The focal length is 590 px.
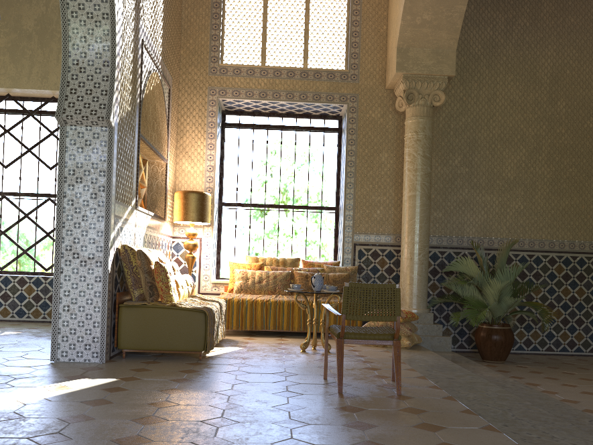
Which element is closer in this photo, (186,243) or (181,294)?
(181,294)

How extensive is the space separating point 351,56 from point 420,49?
1.69 meters

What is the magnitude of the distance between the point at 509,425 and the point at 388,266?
7822 mm

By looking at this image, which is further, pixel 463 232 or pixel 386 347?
pixel 463 232

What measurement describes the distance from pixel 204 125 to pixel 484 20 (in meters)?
6.61

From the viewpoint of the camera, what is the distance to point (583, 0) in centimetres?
1356

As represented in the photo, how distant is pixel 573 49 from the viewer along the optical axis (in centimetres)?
1347

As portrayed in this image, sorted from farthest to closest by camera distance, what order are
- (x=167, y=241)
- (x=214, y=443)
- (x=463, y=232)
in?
(x=463, y=232)
(x=167, y=241)
(x=214, y=443)

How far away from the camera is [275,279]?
12.1 meters

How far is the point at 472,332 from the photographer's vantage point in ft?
42.3

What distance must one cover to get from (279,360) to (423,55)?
278 inches

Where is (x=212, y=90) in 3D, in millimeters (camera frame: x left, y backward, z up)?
(1827, -13085, 2851)

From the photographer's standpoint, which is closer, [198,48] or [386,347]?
[386,347]

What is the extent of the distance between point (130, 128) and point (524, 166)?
8.63 metres

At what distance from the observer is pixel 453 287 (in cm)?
1155

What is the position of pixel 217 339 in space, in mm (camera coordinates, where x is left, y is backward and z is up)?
(1230, -9131, -1819)

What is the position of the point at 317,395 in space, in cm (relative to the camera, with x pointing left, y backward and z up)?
(-22, -617, -182)

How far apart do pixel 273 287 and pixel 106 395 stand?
6.36 meters

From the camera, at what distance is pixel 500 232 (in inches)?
515

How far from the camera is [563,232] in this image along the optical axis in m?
13.1

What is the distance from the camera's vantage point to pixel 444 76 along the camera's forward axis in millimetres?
12237

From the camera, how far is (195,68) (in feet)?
43.0

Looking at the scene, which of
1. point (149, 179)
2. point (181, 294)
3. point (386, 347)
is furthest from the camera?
point (149, 179)
